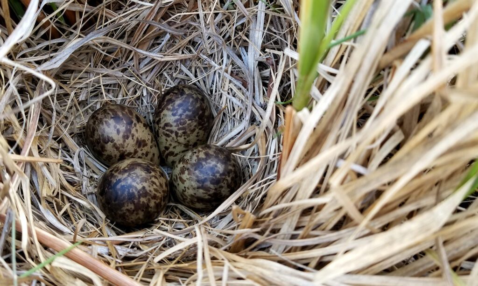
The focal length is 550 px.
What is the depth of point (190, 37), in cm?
26.5
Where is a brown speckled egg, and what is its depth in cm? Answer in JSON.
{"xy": [181, 122], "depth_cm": 26.0}
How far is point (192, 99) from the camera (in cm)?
25.8
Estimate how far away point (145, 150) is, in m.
0.263
